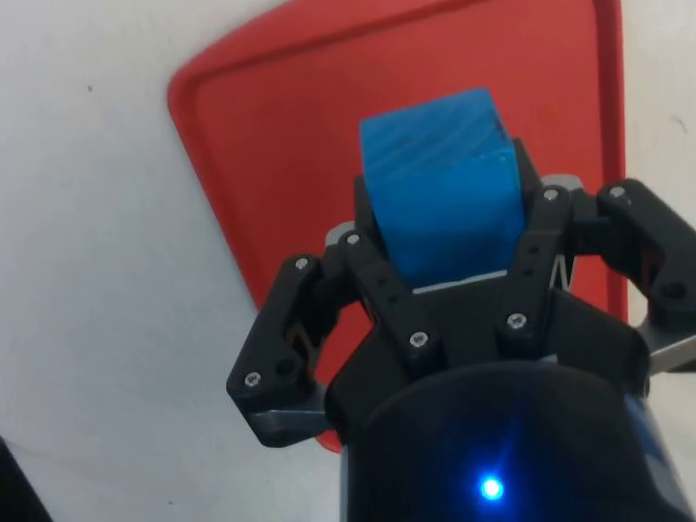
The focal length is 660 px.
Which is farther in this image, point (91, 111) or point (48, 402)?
point (48, 402)

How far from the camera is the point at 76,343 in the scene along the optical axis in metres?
0.51

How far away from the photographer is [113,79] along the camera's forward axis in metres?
0.39

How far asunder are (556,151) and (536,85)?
0.05 m

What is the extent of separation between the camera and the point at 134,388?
0.54 m

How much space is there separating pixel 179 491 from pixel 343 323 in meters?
0.26

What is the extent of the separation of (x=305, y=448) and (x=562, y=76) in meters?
0.37

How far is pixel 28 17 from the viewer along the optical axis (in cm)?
36.9

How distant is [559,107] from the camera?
40.2 centimetres

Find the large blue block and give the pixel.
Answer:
[440,179]

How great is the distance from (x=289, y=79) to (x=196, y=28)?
2.29 inches

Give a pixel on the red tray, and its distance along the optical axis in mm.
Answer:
(284,143), 411 mm

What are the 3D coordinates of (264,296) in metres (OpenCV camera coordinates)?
(-0.062, 0.017, 0.477)

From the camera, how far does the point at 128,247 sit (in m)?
0.46

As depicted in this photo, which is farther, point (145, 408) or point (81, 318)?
point (145, 408)

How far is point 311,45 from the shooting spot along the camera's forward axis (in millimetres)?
368

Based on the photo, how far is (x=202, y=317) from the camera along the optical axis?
49.6cm

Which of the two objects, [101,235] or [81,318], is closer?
[101,235]

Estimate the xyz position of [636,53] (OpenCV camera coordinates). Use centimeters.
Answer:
(16.5, -12.6, 38.5)
